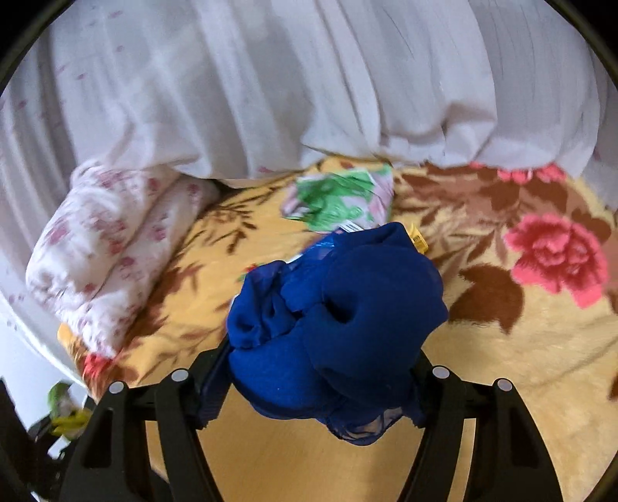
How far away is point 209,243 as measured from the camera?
1.529 ft

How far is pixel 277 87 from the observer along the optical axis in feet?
1.201

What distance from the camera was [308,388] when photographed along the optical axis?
0.240 ft

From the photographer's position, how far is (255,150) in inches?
19.21

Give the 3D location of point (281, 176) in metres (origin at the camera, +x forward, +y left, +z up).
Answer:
(0.568, 0.075, 0.232)

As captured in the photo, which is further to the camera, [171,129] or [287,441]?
[171,129]

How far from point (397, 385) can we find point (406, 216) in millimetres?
316

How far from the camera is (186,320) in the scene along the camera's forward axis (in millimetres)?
350

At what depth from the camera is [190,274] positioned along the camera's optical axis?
16.57 inches

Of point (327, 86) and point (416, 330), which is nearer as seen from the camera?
point (416, 330)

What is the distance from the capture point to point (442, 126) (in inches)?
14.56

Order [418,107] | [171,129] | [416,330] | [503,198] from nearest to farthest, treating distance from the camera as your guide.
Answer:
[416,330] → [503,198] → [418,107] → [171,129]

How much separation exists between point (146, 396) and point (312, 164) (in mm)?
566

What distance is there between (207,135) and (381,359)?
0.551 meters

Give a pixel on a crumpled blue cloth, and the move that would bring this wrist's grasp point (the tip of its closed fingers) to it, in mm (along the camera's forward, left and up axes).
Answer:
[336, 313], offset (-48, -8, 21)

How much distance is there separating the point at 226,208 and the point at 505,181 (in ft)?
2.076

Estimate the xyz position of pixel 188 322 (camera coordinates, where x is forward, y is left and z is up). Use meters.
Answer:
(0.347, 0.203, -0.090)

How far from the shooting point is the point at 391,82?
12.35 inches
